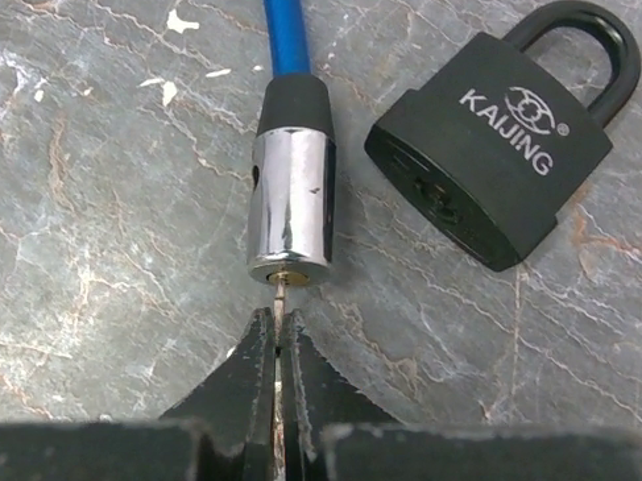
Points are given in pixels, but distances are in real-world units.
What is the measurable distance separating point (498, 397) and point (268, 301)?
7.5 cm

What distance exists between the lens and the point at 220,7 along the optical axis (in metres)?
0.192

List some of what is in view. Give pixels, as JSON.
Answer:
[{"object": "key", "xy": [280, 298]}, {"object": "cable lock", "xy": [291, 195]}]

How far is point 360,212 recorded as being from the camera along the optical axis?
18.2cm

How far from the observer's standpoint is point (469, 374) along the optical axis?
0.573 feet

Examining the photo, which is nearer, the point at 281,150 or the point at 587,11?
the point at 281,150

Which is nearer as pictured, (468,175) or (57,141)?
(468,175)

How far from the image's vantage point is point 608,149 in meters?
0.170

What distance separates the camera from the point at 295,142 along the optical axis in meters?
0.156

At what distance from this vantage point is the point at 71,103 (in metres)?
0.182

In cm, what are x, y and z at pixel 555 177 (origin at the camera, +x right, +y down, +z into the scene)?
(6.5, -1.7, 16.2)

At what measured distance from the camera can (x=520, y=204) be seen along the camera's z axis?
157 millimetres

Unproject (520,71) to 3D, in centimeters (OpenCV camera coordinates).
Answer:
(5.6, -4.8, 16.7)

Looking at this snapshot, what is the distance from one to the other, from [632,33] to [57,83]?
0.185 meters

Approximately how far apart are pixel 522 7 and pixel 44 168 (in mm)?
169

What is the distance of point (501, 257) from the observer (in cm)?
16.5

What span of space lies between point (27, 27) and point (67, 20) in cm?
1.4
